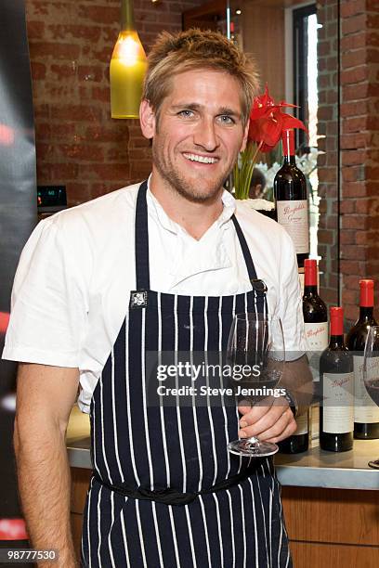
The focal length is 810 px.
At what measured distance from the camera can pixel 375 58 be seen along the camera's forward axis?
4535 millimetres

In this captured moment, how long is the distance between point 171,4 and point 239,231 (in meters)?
4.85

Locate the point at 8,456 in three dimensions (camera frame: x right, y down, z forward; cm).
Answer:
(-45, 43, 203)

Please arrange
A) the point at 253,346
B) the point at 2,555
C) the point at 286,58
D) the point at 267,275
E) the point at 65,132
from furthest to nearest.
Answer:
the point at 286,58, the point at 65,132, the point at 2,555, the point at 267,275, the point at 253,346

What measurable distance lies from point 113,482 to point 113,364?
8.9 inches

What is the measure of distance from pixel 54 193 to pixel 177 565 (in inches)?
108

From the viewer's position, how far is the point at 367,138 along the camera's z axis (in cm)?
454

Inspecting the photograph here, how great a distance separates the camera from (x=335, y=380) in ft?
5.90

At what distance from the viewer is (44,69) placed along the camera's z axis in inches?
171

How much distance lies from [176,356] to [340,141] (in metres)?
3.45

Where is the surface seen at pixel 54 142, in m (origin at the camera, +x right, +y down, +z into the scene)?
(-0.73, -0.77, 4.39)

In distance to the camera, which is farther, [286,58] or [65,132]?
[286,58]

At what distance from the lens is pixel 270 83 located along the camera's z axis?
5379mm

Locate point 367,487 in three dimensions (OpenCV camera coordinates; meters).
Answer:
(0.38, 0.43, 1.72)

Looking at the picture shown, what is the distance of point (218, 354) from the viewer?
5.15ft

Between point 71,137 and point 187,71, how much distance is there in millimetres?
2940

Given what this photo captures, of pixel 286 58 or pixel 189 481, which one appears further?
pixel 286 58

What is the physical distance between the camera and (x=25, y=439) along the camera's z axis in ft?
4.88

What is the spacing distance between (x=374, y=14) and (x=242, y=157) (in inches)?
107

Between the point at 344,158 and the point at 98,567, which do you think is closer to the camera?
the point at 98,567

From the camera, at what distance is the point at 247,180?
221cm

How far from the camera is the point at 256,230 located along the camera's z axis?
1761 millimetres

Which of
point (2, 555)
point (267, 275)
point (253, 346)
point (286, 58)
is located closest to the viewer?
point (253, 346)
